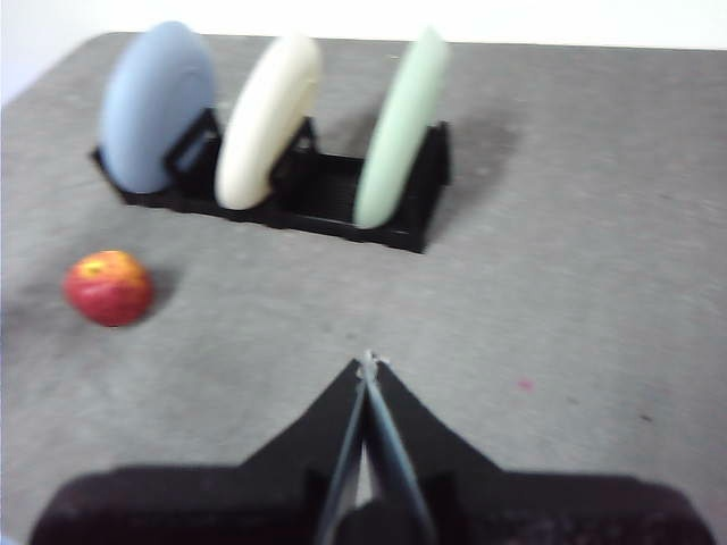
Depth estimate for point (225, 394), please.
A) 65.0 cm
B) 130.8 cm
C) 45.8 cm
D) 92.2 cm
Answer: C
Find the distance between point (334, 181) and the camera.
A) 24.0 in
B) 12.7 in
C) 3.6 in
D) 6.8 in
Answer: A
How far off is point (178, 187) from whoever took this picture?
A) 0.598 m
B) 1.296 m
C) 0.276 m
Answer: A
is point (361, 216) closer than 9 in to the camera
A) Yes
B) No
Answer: B
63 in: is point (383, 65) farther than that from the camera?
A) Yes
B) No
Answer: B
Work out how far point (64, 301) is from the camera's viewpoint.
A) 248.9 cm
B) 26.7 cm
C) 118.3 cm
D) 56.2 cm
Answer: D
